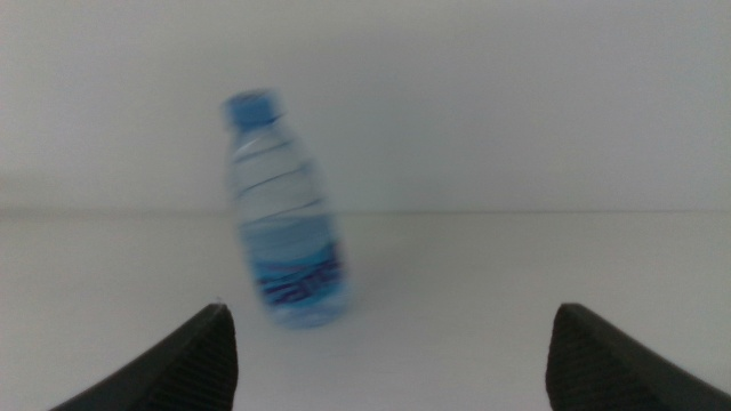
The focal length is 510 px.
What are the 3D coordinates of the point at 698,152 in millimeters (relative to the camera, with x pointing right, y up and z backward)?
(282, 46, -428)

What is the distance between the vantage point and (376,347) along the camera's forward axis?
34.9 centimetres

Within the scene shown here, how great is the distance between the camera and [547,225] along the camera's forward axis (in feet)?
1.53

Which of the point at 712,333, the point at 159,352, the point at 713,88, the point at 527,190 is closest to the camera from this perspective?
the point at 159,352

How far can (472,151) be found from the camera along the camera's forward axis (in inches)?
18.45

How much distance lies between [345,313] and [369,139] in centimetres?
17.4

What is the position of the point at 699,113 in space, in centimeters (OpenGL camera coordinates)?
(27.4, 7.6, -41.5)

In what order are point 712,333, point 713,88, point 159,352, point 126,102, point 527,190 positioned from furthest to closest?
point 126,102
point 527,190
point 713,88
point 712,333
point 159,352

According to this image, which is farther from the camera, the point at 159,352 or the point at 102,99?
the point at 102,99

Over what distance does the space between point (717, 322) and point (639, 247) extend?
0.10 metres

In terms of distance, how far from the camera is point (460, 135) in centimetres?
46.4

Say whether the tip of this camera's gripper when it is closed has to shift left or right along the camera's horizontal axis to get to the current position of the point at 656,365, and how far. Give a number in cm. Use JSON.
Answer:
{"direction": "right", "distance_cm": 4.3}

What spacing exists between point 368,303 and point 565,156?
0.714 ft

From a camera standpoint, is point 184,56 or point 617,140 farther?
point 184,56

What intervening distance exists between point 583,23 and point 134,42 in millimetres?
395

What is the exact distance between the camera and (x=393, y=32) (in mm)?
434

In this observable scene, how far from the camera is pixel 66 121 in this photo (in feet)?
1.80

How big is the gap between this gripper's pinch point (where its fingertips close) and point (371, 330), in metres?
0.25

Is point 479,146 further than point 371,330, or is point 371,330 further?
point 479,146

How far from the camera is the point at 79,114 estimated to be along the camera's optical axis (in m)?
0.54

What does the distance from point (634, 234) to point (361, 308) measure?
0.790ft

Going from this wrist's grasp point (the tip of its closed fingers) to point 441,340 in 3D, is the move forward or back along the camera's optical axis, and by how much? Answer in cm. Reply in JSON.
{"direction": "forward", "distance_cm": 22.9}

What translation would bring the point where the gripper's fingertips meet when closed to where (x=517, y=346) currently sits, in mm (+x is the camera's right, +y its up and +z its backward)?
(96, -57, -215)

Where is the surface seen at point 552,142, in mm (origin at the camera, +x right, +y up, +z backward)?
(169, 57, -450)

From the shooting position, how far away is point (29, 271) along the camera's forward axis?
51.4cm

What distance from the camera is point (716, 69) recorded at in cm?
39.7

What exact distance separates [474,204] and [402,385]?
226 millimetres
